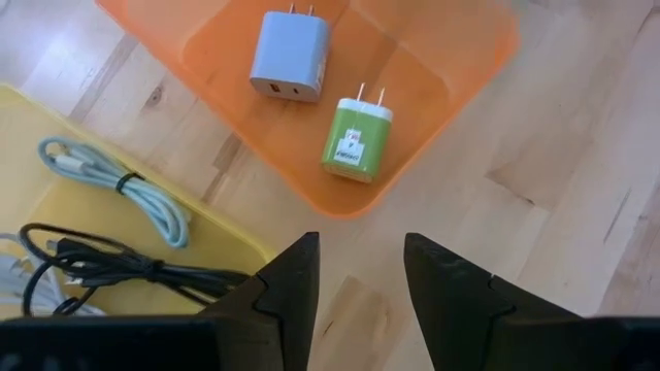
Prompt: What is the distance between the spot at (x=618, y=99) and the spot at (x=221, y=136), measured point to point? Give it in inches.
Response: 10 inches

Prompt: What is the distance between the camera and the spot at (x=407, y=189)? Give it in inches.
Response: 8 inches

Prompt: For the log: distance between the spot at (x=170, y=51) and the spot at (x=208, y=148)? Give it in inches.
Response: 3 inches

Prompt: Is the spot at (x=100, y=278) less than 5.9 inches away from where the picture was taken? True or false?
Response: false

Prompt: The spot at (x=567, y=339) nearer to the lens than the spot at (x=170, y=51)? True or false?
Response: true

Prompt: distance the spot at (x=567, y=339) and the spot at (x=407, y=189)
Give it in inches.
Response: 7 inches

